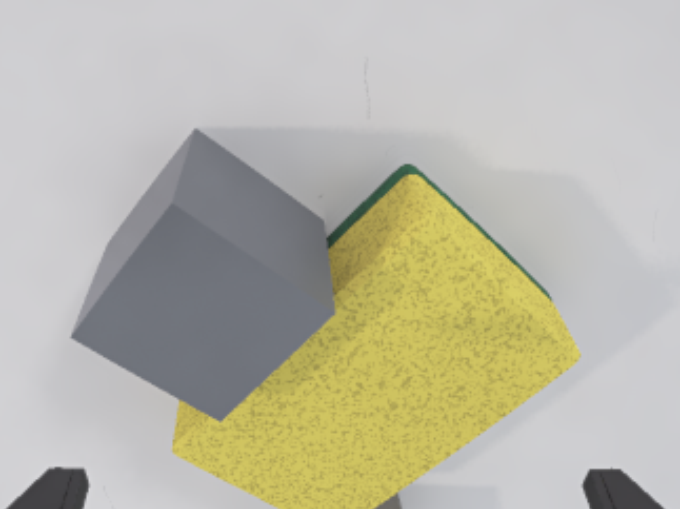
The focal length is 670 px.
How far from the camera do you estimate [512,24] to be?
167mm

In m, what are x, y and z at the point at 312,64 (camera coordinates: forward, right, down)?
(0.170, -0.007, -0.050)

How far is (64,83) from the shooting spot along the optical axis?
16.5cm

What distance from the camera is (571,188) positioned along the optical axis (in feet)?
0.64

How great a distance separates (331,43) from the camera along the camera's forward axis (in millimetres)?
167

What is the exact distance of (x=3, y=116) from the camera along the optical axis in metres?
0.17

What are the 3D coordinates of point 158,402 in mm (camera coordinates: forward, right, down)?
(225, -64, 52)

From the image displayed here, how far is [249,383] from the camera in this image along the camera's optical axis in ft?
0.54

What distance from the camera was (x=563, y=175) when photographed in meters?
0.19

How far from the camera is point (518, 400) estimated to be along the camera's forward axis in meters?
0.19
